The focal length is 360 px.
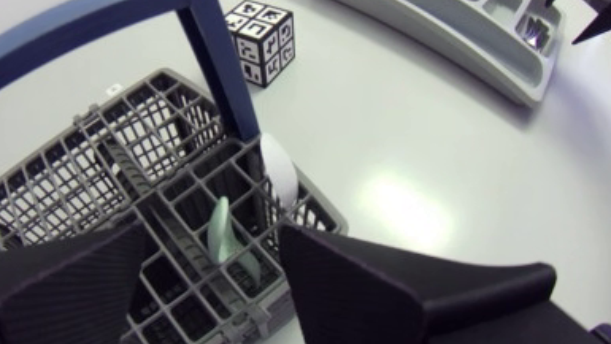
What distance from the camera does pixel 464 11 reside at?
0.393 m

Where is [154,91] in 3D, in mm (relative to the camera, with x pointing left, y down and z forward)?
(87, -47, 193)

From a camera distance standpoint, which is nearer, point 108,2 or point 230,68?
point 108,2

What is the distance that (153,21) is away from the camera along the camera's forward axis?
1.429 ft

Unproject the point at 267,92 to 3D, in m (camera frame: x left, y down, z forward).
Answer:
(0.037, -0.080, 0.356)

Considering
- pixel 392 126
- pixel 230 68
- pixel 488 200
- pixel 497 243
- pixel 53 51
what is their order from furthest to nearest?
1. pixel 392 126
2. pixel 488 200
3. pixel 497 243
4. pixel 230 68
5. pixel 53 51

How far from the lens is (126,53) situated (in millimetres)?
394

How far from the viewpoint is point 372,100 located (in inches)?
13.85

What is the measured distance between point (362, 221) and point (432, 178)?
0.077 m

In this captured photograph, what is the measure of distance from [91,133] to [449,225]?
272 mm

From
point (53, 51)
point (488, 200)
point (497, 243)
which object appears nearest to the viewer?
point (53, 51)

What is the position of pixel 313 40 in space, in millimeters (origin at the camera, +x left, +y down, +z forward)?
(-14, -153, 404)

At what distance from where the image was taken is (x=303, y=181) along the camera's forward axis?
0.526ft

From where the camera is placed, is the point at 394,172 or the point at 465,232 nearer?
the point at 465,232

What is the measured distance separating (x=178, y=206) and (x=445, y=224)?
21.7 cm

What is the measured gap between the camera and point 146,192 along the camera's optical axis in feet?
0.499

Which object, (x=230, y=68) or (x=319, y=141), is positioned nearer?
(x=230, y=68)

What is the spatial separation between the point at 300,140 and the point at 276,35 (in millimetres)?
106

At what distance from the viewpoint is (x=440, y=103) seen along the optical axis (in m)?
0.352

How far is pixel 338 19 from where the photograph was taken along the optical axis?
429 millimetres

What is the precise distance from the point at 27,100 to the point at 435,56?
511 millimetres

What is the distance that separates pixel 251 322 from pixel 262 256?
0.028m

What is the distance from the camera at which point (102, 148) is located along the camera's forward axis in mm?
177
